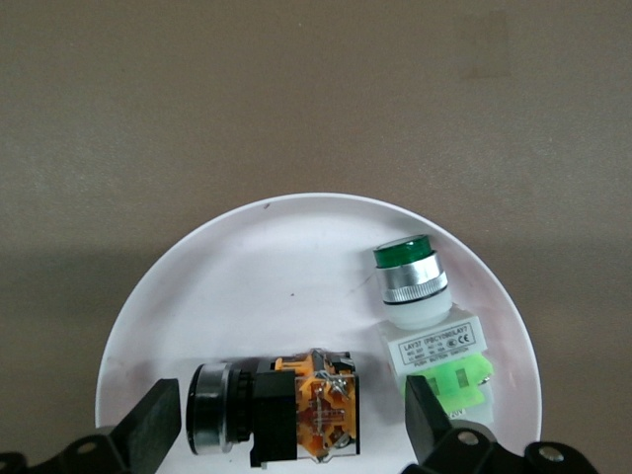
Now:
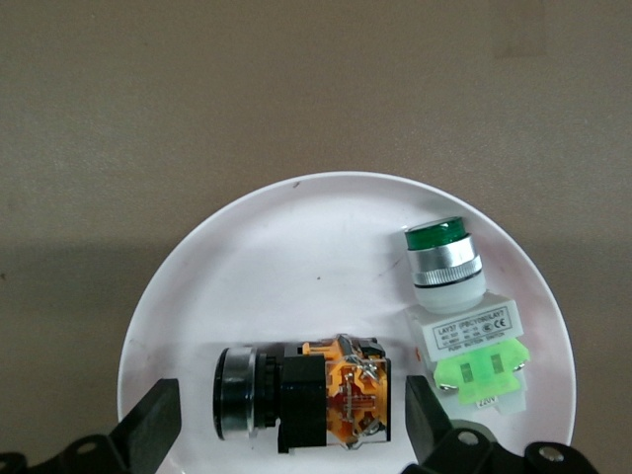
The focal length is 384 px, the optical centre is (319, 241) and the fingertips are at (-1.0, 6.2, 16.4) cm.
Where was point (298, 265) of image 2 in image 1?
[273, 282]
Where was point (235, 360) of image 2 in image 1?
[209, 376]
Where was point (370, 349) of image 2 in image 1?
[341, 364]
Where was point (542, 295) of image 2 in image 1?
[507, 310]
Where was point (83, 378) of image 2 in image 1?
[63, 395]
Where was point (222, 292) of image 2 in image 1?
[199, 309]
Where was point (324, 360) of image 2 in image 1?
[294, 376]
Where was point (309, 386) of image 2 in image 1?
[280, 401]
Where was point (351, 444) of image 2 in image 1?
[321, 458]
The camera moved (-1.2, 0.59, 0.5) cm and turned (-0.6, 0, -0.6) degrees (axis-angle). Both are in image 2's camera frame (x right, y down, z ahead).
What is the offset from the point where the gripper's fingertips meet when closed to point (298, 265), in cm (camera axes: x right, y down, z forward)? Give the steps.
In image 1: (273, 282)
Lens distortion: small
Without the rotation = (273, 282) rotated by (0.6, 0, 0.6) degrees = (273, 277)
Parallax in x = 273 - 298 = -25 px
Pixels from centre = 273 - 319 = -46 px
Depth = (focal length * move right - pixels from centre * move ahead) / parallax = (384 * (-1.2) - (-46) * 0.5) / (-25) = (-460.8 - (-23)) / (-25) = -437.8 / (-25) = 17.5 cm
Right of the camera = (x - centre x) * depth / focal length = (298 - 319) * 17.5 / 384 = -1.0 cm
Down from the camera = (y - centre y) * depth / focal length = (265 - 241) * 17.5 / 384 = 1.1 cm
From the fingertips = (right, down, depth) - fingertips = (-1.0, 1.1, 17.5) - (-1.0, 6.2, 16.4) = (0.0, -5.1, 1.1) cm
Between the fingers? no
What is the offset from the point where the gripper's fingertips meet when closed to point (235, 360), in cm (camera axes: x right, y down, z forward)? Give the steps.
In image 1: (209, 376)
Lens distortion: small
Without the rotation = (209, 376) rotated by (0.6, 0, 0.6) degrees = (208, 370)
Parallax in x = 208 - 235 = -27 px
Pixels from centre = 208 - 319 = -111 px
Depth = (focal length * move right - pixels from centre * move ahead) / parallax = (384 * (-1.2) - (-111) * 0.5) / (-27) = (-460.8 - (-55.5)) / (-27) = -405.3 / (-27) = 15.0 cm
Right of the camera = (x - centre x) * depth / focal length = (235 - 319) * 15.0 / 384 = -3.3 cm
Down from the camera = (y - centre y) * depth / focal length = (360 - 241) * 15.0 / 384 = 4.6 cm
From the fingertips = (right, down, depth) - fingertips = (-3.3, 4.6, 15.0) - (-1.0, 6.2, 16.4) = (-2.3, -1.6, -1.4) cm
Between the fingers? maybe
